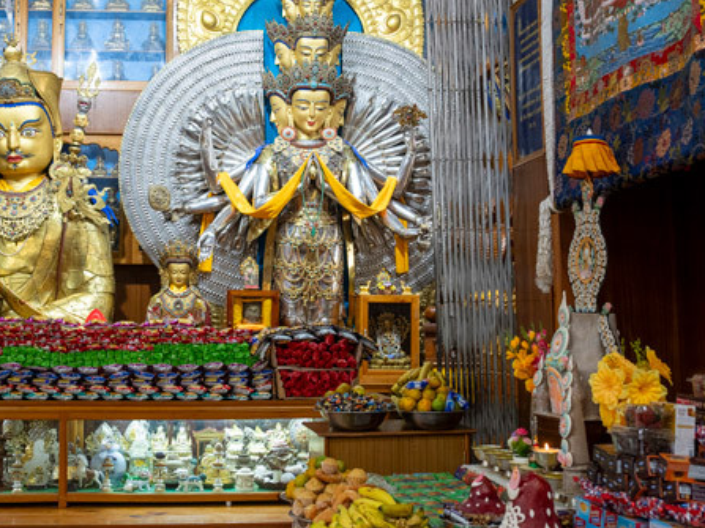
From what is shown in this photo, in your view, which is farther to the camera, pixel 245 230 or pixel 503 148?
pixel 245 230

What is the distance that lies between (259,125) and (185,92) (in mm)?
541

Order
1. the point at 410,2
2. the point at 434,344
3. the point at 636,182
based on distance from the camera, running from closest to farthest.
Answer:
the point at 636,182
the point at 434,344
the point at 410,2

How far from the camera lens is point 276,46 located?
19.0 ft

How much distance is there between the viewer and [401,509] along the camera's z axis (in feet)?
7.90

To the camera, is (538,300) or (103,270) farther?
(103,270)

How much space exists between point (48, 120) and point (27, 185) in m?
0.42

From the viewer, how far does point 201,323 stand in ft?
16.6

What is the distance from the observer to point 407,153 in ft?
18.8

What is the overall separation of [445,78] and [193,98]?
2.10 metres

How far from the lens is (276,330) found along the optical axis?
168 inches

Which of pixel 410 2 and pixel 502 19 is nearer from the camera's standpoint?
pixel 502 19

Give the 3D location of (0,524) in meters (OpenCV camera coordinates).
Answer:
(-1.41, 1.05, 3.51)

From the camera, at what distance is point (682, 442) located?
2.20m

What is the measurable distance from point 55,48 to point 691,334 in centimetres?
448

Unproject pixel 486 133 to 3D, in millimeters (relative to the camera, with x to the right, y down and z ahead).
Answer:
(628, -619, 4311)

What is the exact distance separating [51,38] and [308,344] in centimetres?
343

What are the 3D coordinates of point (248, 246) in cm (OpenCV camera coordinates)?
(-67, -11, 574)

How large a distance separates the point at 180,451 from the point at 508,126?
2.27 metres

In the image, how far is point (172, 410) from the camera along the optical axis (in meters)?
3.96

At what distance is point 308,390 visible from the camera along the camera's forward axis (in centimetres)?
410

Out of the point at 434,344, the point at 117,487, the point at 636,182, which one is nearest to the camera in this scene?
the point at 636,182

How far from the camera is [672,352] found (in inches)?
160
